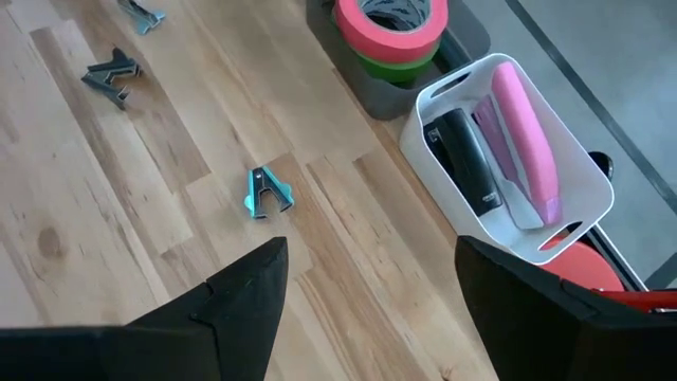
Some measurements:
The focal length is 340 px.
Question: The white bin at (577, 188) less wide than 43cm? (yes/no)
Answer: Yes.

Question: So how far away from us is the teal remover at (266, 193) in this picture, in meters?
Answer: 0.355m.

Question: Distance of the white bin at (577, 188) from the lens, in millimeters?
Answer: 361mm.

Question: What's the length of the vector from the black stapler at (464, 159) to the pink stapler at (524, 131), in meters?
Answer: 0.063m.

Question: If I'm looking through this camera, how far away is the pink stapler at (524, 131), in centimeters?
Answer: 34.7cm.

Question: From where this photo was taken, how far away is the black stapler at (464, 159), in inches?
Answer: 14.3in.

